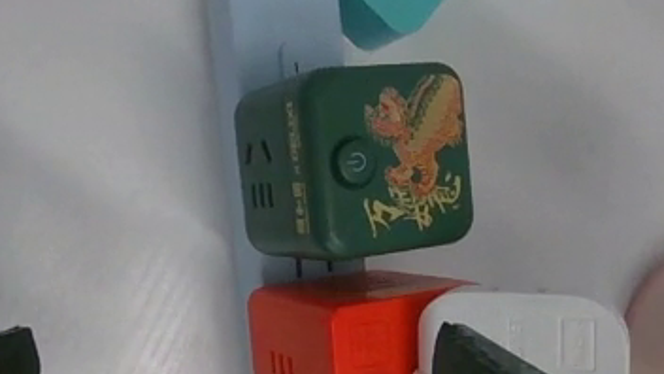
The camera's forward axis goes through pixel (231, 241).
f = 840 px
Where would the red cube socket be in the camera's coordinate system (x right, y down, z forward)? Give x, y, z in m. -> (0.031, 0.022, 0.247)
